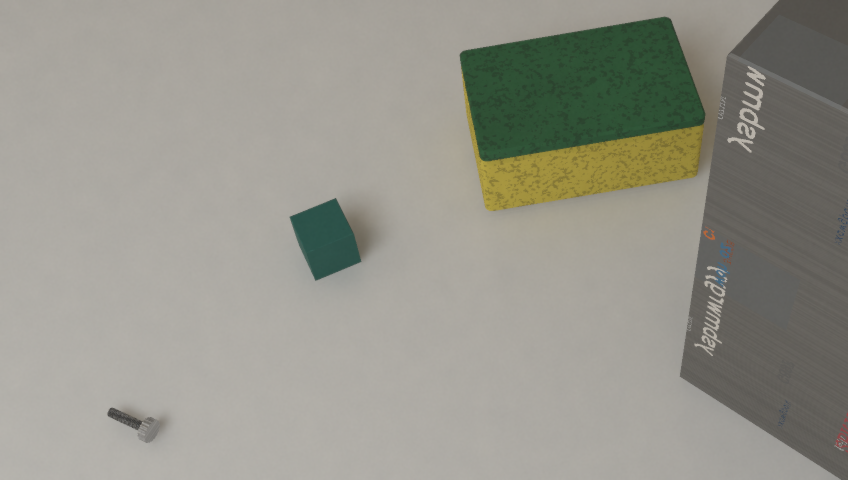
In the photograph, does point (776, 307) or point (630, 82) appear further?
point (630, 82)

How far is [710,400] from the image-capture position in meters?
0.44

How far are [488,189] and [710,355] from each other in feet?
0.39

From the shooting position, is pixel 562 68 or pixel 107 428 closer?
pixel 107 428

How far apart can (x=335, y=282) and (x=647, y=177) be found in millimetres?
139

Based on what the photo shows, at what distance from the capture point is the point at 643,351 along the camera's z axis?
0.45 meters

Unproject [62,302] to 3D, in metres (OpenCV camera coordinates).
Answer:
(-0.154, 0.027, 0.498)

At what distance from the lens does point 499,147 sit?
0.47 meters

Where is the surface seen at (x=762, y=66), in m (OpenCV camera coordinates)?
(0.087, -0.045, 0.301)

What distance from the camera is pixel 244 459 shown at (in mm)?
446

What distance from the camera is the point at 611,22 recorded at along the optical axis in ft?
1.84

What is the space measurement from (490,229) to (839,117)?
0.719 ft

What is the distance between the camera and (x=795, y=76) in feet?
0.98

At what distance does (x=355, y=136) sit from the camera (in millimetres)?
535

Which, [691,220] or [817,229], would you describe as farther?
[691,220]

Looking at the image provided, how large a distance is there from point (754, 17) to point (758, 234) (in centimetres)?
23.4

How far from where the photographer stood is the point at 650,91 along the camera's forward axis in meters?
0.48

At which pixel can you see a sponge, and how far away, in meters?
(582, 113), 0.475 meters

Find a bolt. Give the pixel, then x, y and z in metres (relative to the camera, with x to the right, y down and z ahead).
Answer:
(143,427), at (-0.108, 0.072, 0.448)
